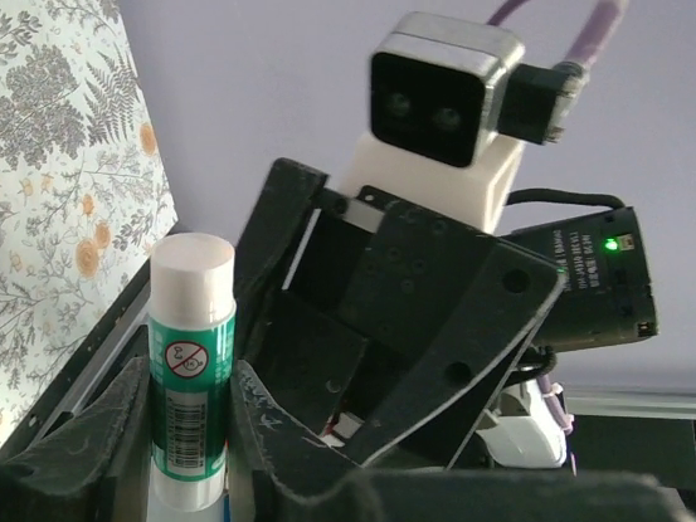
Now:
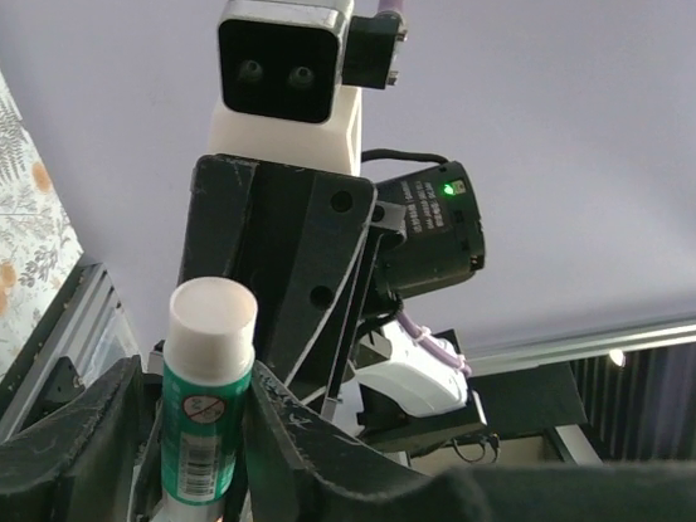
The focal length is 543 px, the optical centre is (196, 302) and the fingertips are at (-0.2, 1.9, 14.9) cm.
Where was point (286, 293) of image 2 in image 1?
[418, 360]
